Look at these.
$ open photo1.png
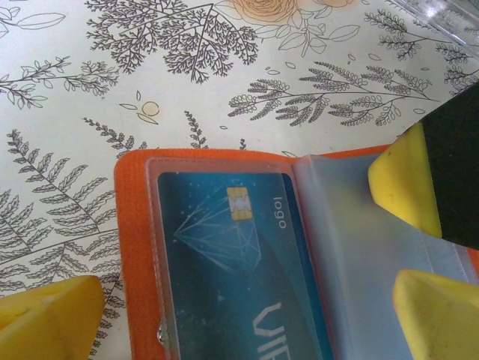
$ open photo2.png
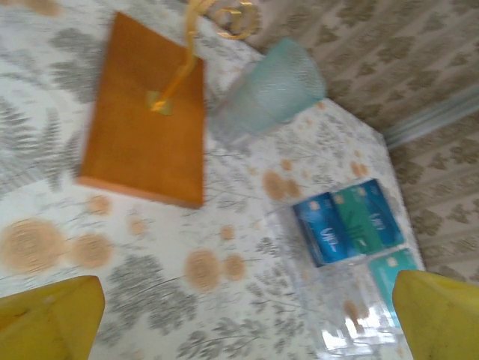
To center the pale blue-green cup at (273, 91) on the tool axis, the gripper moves 30 mm right and 23 mm up.
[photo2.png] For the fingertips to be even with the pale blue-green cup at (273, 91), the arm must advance 246 mm.
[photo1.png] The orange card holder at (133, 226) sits 41 mm from the gripper's fingertips.
